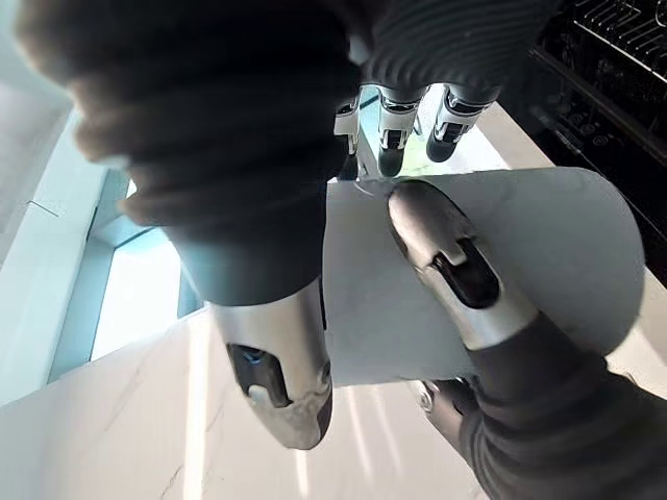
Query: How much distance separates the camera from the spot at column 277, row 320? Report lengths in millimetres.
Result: 63 millimetres
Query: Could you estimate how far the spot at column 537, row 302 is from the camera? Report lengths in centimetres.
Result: 9 centimetres
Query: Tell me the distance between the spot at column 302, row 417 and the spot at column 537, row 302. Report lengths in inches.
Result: 3 inches
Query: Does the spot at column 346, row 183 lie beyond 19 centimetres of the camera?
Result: Nope
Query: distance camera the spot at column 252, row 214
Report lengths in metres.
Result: 0.05 metres
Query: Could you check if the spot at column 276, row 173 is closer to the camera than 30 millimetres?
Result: Nope
